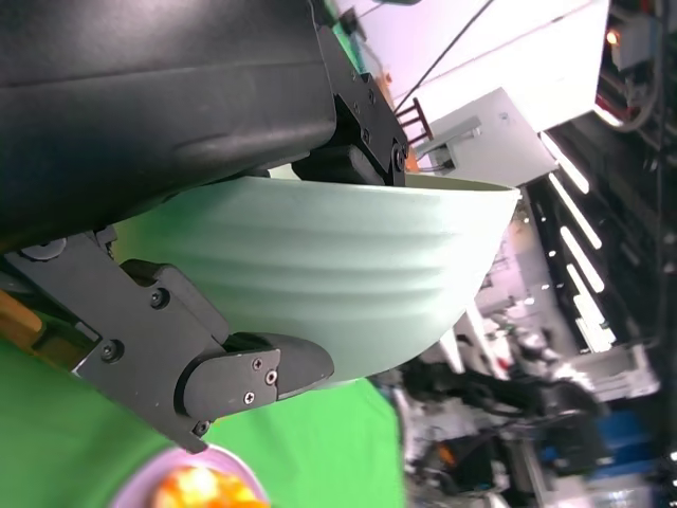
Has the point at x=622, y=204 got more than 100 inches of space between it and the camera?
yes
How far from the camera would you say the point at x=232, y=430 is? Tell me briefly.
I'd estimate 16.0 inches.
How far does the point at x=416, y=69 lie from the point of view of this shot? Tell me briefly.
Roughly 78.2 inches from the viewpoint.
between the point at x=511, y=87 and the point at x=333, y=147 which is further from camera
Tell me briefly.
Probably the point at x=511, y=87.
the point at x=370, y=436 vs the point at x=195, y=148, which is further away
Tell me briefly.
Farther: the point at x=370, y=436
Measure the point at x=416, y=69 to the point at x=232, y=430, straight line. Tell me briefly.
That's roughly 77.0 inches.
